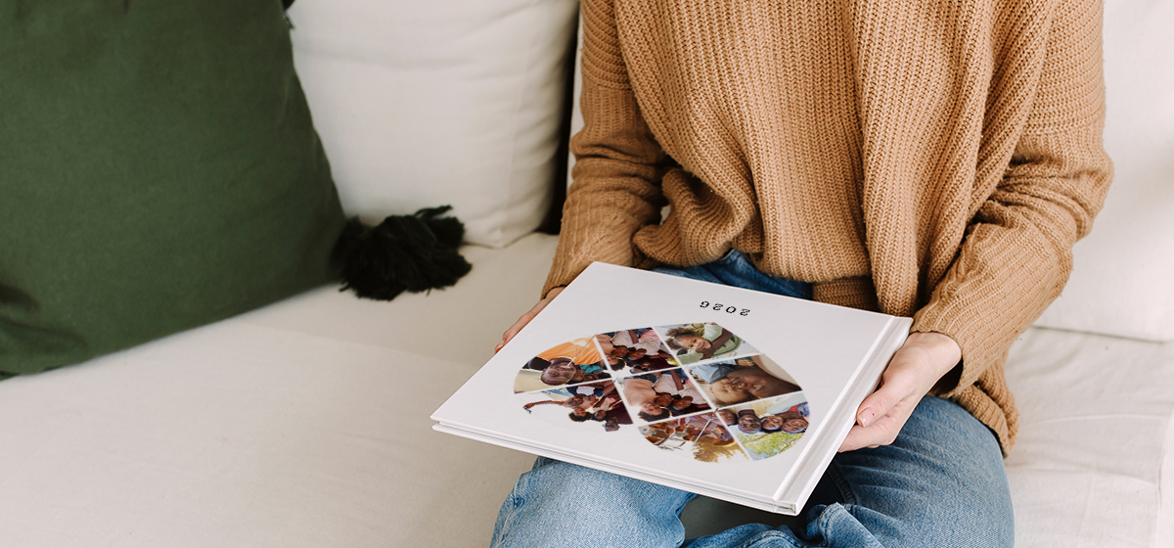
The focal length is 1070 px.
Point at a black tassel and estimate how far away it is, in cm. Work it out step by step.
Location: (401, 253)
Edge pixels: (336, 264), (459, 245)
Size in pixels = sqrt((459 - 336)**2 + (264 - 245)**2) = 124 px
True size ~ 14.2 cm
Distance from the camera = focal length * true size / size in pixels = 1070 * 14.2 / 124 = 122.5 cm
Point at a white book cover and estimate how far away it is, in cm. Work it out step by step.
Location: (682, 383)
Edge pixels: (435, 411), (873, 387)
Size in pixels = sqrt((873 - 435)**2 + (411 - 387)**2) = 439 px
True size ~ 28.5 cm
Distance from the camera = focal length * true size / size in pixels = 1070 * 28.5 / 439 = 69.5 cm
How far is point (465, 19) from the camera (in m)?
1.154
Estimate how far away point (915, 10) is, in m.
0.766
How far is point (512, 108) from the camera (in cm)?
120.7
